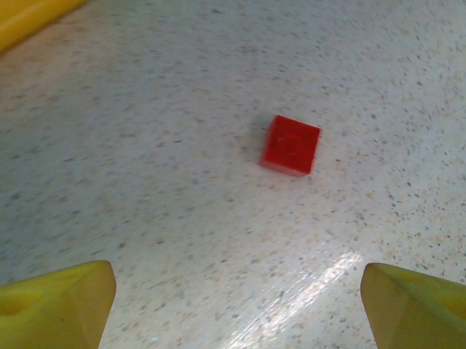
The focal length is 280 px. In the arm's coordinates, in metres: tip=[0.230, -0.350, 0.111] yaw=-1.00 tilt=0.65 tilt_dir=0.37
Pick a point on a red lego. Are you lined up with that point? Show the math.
Red lego: at (288, 154)
Going straight down, the gripper lands at: (215, 248)
Offset right in the picture ≈ 0.044 m
Offset up in the picture ≈ 0.061 m
Picture right, in the arm's axes = (cos(yaw), sin(yaw)) = (cos(-1.00), sin(-1.00)) = (0.540, -0.841)
Picture up, in the arm's axes = (-sin(yaw), cos(yaw)) = (0.841, 0.540)
Move = offset right × picture right + offset up × picture up = 0.044 × (0.540, -0.841) + 0.061 × (0.841, 0.540) = (0.075, -0.004) m
Target = tip + move = (0.230, -0.350) + (0.075, -0.004) = (0.305, -0.354) m
Distance to move = √(0.075² + (-0.004)²) = 0.075 m
Lined up (within 0.02 m)? 0.075 ≥ 0.02, so no
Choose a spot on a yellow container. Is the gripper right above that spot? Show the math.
Yellow container: at (23, 17)
Going straight down, the gripper lands at: (215, 248)
Offset right in the picture ≈ -0.113 m
Offset up in the picture ≈ 0.132 m
Picture right, in the arm's axes = (cos(yaw), sin(yaw)) = (cos(-1.00), sin(-1.00)) = (0.540, -0.841)
Picture up, in the arm's axes = (-sin(yaw), cos(yaw)) = (0.841, 0.540)
Move = offset right × picture right + offset up × picture up = -0.113 × (0.540, -0.841) + 0.132 × (0.841, 0.540) = (0.050, 0.166) m
Target = tip + move = (0.230, -0.350) + (0.050, 0.166) = (0.280, -0.184) m
Distance to move = √(0.050² + 0.166²) = 0.173 m
Lined up (within 0.02 m)? 0.173 ≥ 0.02, so no
